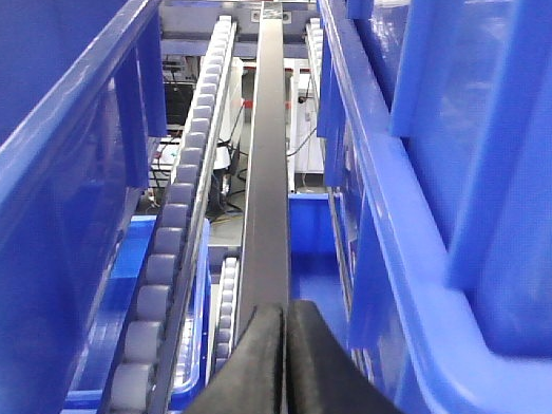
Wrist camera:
Along the gripper's pointing direction, the metal rail at pixel (265, 186) lies ahead of the fingertips by thirty-nine centimetres.
To line up with the metal rail at pixel (265, 186), the gripper must shift left.
